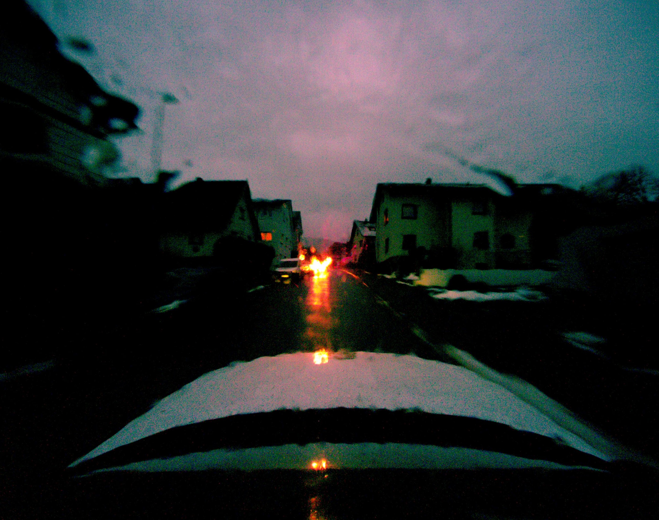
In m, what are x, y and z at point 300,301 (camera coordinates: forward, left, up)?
(9.56, 1.28, -1.62)

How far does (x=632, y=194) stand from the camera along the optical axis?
155ft

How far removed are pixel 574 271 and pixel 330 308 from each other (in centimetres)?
932

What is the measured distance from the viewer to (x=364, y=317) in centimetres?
654

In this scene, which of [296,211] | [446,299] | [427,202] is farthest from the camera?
[296,211]

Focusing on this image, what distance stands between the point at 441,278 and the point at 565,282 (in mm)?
4781

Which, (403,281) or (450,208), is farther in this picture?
(450,208)

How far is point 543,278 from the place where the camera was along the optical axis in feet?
44.8

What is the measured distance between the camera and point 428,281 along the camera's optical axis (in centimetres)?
1302

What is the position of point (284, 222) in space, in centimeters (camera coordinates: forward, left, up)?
(3426, 696, 495)

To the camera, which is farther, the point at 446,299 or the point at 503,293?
the point at 503,293

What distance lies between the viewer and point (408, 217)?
22.2 m

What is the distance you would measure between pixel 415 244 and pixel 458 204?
4.67m

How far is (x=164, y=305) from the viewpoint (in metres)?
4.82

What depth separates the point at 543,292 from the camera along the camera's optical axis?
9.19 metres

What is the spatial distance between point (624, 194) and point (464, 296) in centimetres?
6696

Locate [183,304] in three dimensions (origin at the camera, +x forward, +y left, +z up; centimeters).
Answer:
(494, 303, -91)

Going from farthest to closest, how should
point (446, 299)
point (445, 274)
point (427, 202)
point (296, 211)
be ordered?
1. point (296, 211)
2. point (427, 202)
3. point (445, 274)
4. point (446, 299)

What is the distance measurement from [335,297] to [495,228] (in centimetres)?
1713

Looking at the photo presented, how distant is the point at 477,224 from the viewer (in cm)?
2029

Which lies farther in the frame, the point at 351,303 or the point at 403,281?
the point at 403,281

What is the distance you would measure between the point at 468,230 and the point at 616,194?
63637 mm

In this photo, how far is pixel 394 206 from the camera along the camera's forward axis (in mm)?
22162
